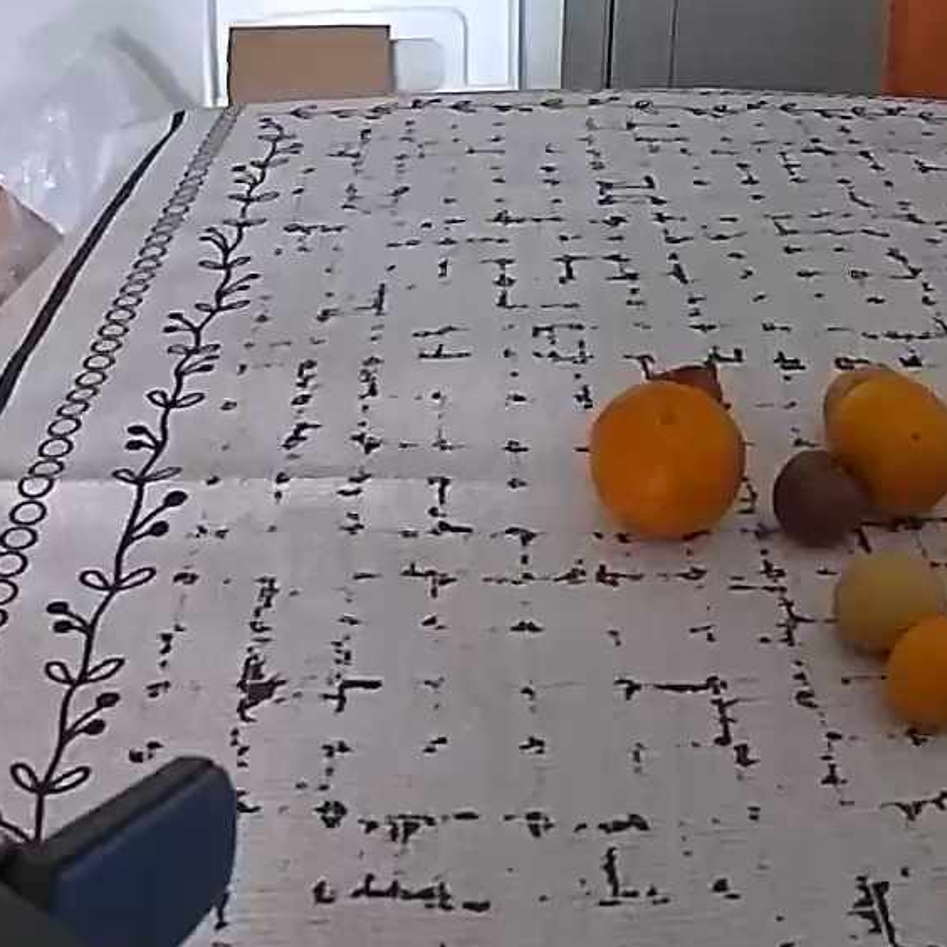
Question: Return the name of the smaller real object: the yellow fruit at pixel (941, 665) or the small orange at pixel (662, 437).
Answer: yellow fruit

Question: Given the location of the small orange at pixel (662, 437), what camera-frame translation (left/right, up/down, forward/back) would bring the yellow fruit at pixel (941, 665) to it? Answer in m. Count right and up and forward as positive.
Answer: -0.063, 0.053, 0.046

